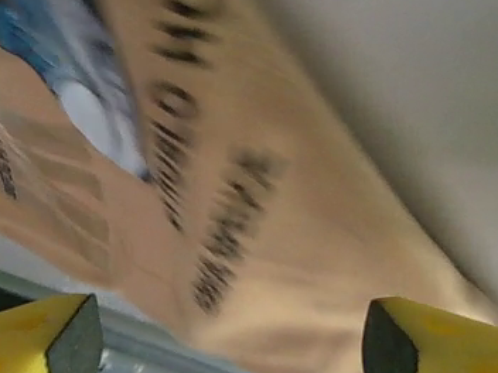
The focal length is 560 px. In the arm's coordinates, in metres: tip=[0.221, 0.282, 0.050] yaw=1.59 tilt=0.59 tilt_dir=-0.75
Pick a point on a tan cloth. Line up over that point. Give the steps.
Tan cloth: at (266, 232)
Spot straight below the gripper: (300, 178)
Offset right in the image ≈ -0.005 m
Offset up in the image ≈ -0.020 m
Image right, in the arm's axes = (cos(yaw), sin(yaw)) = (cos(1.59), sin(1.59)) = (-0.019, 1.000)
Image up, in the arm's axes = (-sin(yaw), cos(yaw)) = (-1.000, -0.019)
Move = offset right × image right + offset up × image up = -0.005 × (-0.019, 1.000) + (-0.020) × (-1.000, -0.019) = (0.020, -0.005) m
Target = tip + move = (0.221, 0.282) + (0.020, -0.005) = (0.241, 0.277) m
Length of the move = √(0.020² + (-0.005)²) = 0.021 m
Lined up already (within 0.02 m)? 0.021 ≥ 0.02, so no
